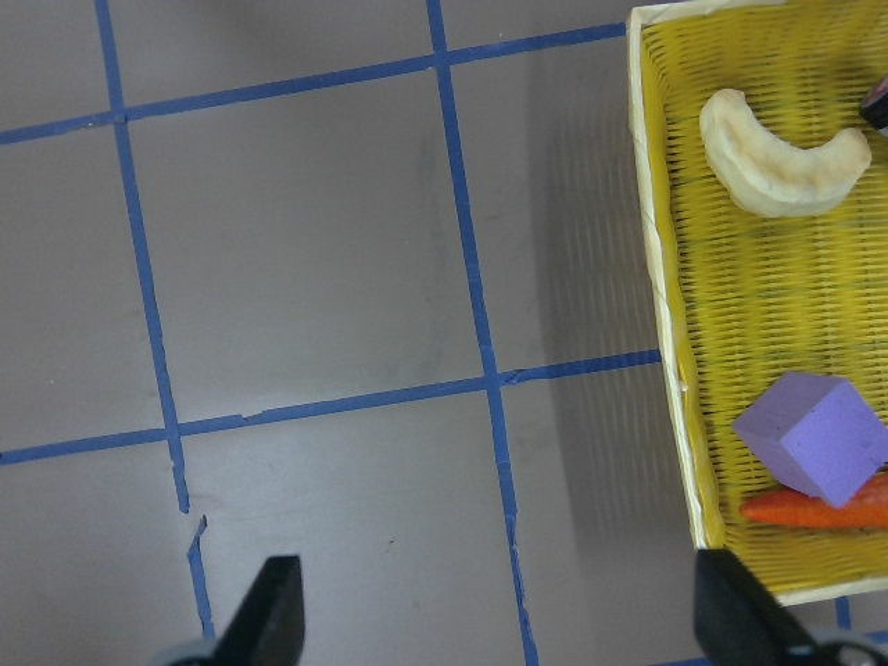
**What is the projected distance from the fingertips to the basket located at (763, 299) along the approach direction? Roughly is fine.**
around 31 centimetres

**What lateral and vertical jog brings the TCP onto the line toward the basket? Roughly is fine.**
21 centimetres to the right, 5 centimetres up

